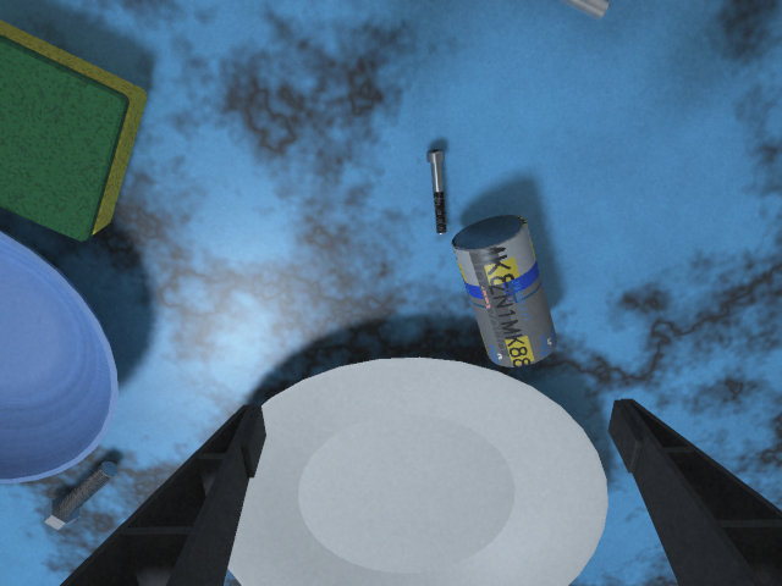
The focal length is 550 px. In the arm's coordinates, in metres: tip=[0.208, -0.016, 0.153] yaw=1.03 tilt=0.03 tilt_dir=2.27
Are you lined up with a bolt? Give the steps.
Bolt: pixel (438, 187)
Spot straight below the gripper: (417, 261)
Offset right in the image: about 0.008 m
Offset up in the image: about 0.037 m
Image right, in the arm's axes = (cos(yaw), sin(yaw)) = (cos(1.03), sin(1.03)) = (0.515, 0.857)
Image up, in the arm's axes = (-sin(yaw), cos(yaw)) = (-0.857, 0.515)
Move = offset right * image right + offset up * image up = 0.008 * (0.515, 0.857) + 0.037 * (-0.857, 0.515) = (-0.028, 0.026) m
Target = tip + move = (0.208, -0.016) + (-0.028, 0.026) = (0.180, 0.010) m
Length of the move = sqrt((-0.028)^2 + 0.026^2) = 0.038 m
Lined up (within 0.02 m)? 0.038 >= 0.02, so no
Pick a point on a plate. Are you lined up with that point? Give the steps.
Plate: pixel (419, 482)
Spot straight below the gripper: (417, 261)
Offset right in the image: about 0.001 m
Offset up in the image: about -0.136 m
Image right, in the arm's axes = (cos(yaw), sin(yaw)) = (cos(1.03), sin(1.03)) = (0.515, 0.857)
Image up, in the arm's axes = (-sin(yaw), cos(yaw)) = (-0.857, 0.515)
Move = offset right * image right + offset up * image up = 0.001 * (0.515, 0.857) + (-0.136) * (-0.857, 0.515) = (0.117, -0.069) m
Target = tip + move = (0.208, -0.016) + (0.117, -0.069) = (0.325, -0.085) m
Length of the move = sqrt(0.117^2 + (-0.069)^2) = 0.136 m
Lined up (within 0.02 m)? 0.136 >= 0.02, so no
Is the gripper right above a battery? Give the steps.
Battery: pixel (506, 289)
Spot straight below the gripper: (417, 261)
Offset right in the image: about 0.035 m
Offset up in the image: about 0.000 m
Image right, in the arm's axes = (cos(yaw), sin(yaw)) = (cos(1.03), sin(1.03)) = (0.515, 0.857)
Image up, in the arm's axes = (-sin(yaw), cos(yaw)) = (-0.857, 0.515)
Move = offset right * image right + offset up * image up = 0.035 * (0.515, 0.857) + 0.000 * (-0.857, 0.515) = (0.018, 0.030) m
Target = tip + move = (0.208, -0.016) + (0.018, 0.030) = (0.226, 0.014) m
Length of the move = sqrt(0.018^2 + 0.030^2) = 0.035 m
Lined up (within 0.02 m)? 0.035 >= 0.02, so no
